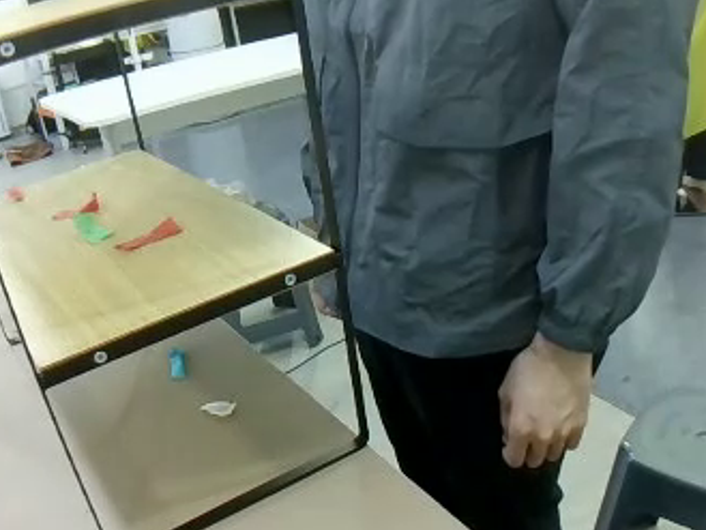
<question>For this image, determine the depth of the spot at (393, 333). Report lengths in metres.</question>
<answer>0.744 m</answer>
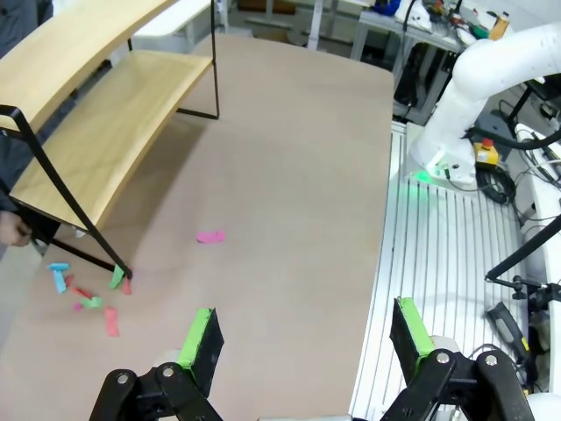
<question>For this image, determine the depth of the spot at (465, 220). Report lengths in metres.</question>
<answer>0.796 m</answer>
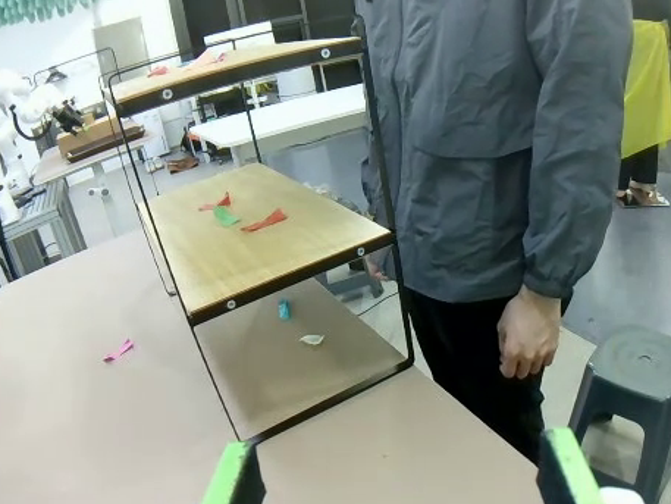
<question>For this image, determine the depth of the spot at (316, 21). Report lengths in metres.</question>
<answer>6.747 m</answer>
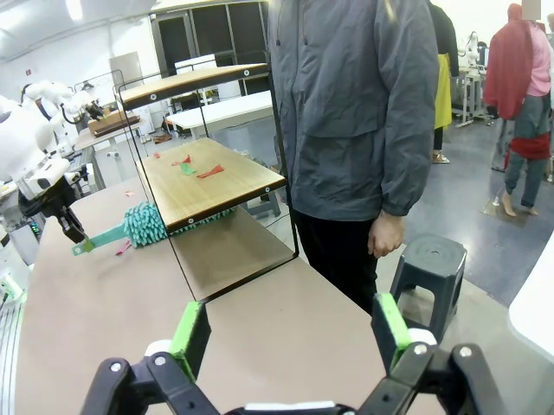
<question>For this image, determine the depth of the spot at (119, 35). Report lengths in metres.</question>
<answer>4.740 m</answer>
